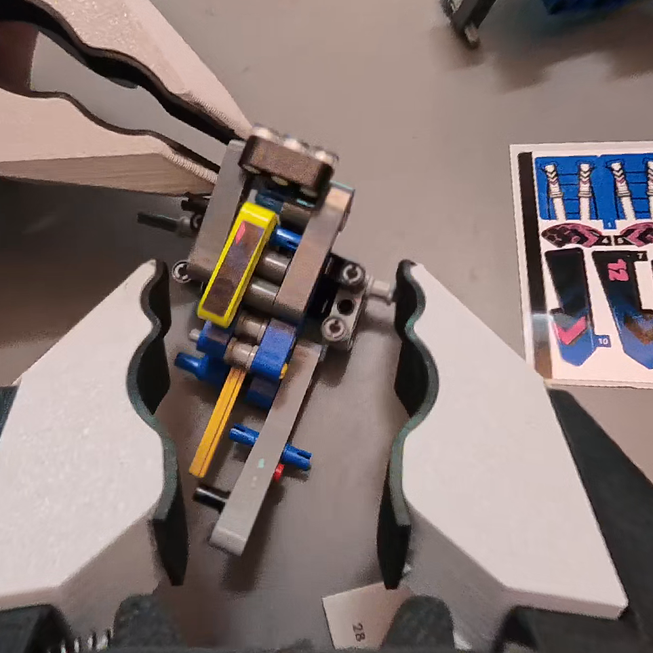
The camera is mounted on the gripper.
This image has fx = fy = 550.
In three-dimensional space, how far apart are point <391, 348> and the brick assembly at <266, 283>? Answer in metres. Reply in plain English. Around 0.051 m, point to point.
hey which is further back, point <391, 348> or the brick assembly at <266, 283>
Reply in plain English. Point <391, 348> is further.
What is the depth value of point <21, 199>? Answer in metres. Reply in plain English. Point <21, 199> sits about 0.210 m away.
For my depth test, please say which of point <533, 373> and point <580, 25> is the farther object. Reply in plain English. Point <580, 25>, it's more distant.
